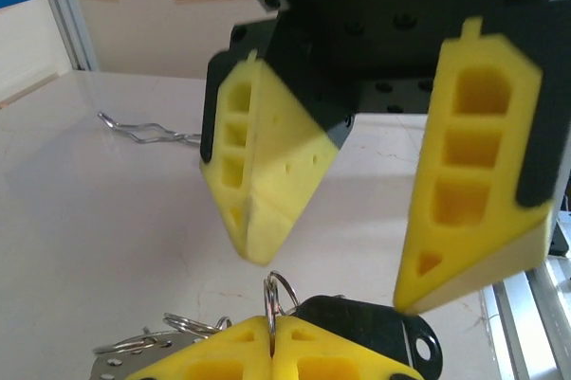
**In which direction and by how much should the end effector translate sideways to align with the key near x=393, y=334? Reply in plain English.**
The horizontal offset in the image from the tool tip to the key near x=393, y=334 is 1.3 inches right.

